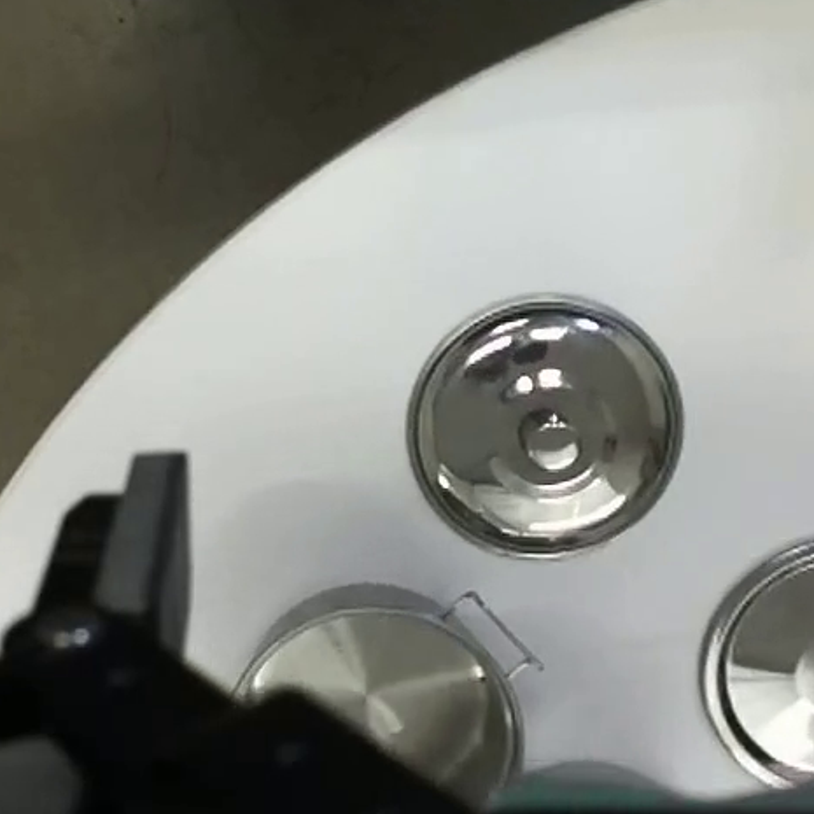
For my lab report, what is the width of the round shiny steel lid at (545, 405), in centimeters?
Close to 9.5 centimeters.
